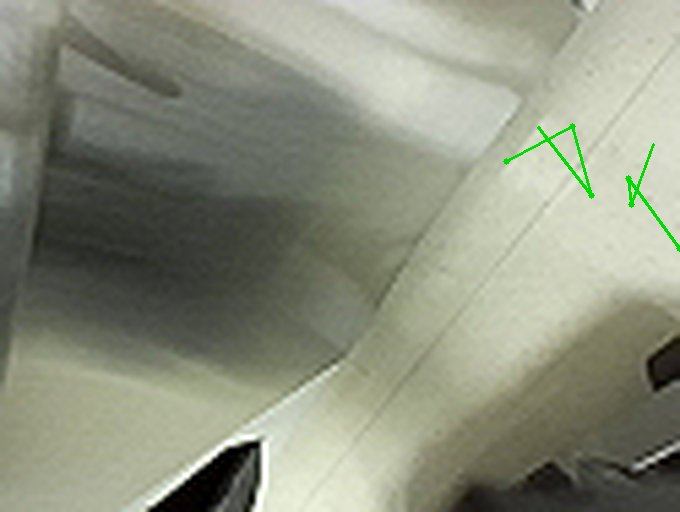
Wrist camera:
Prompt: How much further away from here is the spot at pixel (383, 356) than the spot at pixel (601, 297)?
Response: 214 mm

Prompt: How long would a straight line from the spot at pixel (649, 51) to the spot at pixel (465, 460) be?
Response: 688 mm

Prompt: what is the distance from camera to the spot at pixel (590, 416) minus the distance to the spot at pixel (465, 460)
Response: -121 mm

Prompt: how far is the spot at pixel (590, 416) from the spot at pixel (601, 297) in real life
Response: 184 mm

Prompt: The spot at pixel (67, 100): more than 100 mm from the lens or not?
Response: yes

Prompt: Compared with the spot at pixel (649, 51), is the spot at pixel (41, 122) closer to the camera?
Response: yes

